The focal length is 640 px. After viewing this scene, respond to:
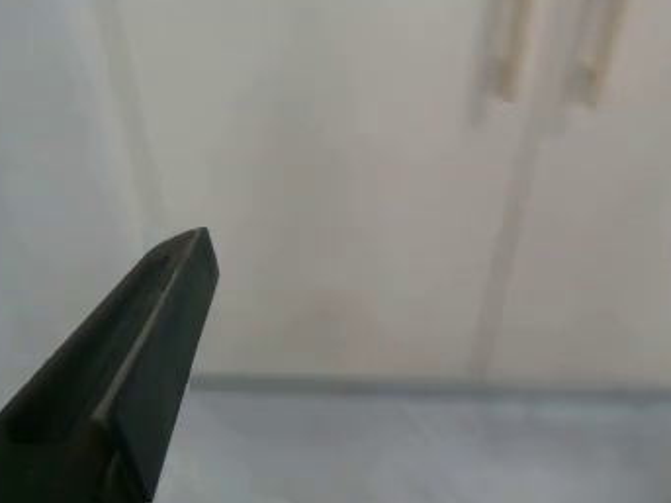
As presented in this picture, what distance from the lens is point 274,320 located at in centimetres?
83.8

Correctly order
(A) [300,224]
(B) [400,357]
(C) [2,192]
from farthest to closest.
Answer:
(B) [400,357] > (A) [300,224] > (C) [2,192]

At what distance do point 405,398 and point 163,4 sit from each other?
683 millimetres

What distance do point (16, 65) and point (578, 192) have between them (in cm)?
55.7

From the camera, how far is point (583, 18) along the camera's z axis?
576 mm

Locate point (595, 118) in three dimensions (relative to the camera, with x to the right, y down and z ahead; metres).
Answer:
(0.272, -0.139, 0.637)

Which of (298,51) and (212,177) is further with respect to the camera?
(212,177)

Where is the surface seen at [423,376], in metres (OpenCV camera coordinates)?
(0.129, 0.183, 0.905)

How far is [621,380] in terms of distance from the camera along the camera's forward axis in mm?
898

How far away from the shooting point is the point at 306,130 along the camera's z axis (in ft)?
2.18

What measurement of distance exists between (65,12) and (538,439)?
0.84 m

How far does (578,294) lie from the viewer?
0.79 meters

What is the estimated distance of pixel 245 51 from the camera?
2.023 feet

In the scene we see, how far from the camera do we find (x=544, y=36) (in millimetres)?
589

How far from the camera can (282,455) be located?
95.1 centimetres

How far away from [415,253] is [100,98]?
37.7cm

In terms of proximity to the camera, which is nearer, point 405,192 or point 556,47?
point 556,47

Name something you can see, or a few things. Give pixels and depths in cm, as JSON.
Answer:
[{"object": "double cabinet doors", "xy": [556, 24], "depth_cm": 58.0}]
